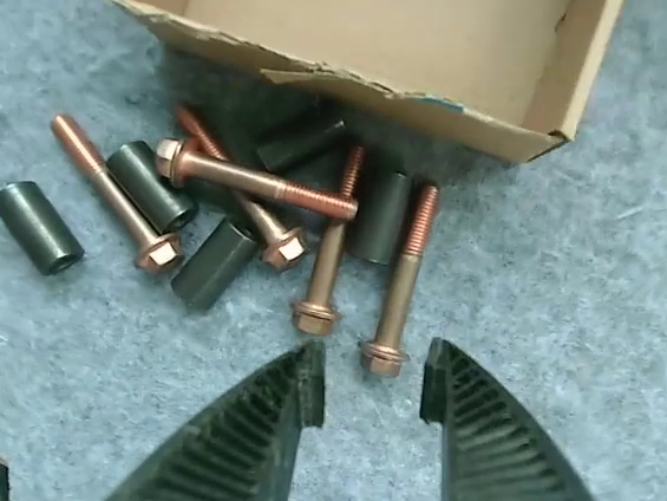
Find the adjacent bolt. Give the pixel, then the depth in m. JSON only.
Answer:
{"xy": [326, 267], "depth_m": 0.206}

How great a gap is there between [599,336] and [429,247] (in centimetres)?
7.5

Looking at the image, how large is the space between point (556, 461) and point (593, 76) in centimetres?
11.6

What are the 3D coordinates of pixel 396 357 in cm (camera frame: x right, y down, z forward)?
(2.4, 4.1, 20.3)

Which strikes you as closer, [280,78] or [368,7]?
[280,78]

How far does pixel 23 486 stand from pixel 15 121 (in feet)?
0.502

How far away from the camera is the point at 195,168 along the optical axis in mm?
200

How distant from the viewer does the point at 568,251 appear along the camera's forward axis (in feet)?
0.675

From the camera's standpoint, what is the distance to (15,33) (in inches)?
8.92

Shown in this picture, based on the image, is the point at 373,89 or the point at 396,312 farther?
the point at 396,312

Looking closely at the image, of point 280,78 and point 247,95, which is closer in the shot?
point 280,78

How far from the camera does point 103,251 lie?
0.736 ft

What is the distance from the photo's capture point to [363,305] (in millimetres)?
215

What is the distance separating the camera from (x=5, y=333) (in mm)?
230

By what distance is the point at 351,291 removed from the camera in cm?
21.5

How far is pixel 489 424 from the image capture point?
0.096 metres

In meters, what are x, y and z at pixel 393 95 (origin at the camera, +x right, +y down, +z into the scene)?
(0.018, -0.047, 0.162)

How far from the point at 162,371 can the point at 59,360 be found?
43mm
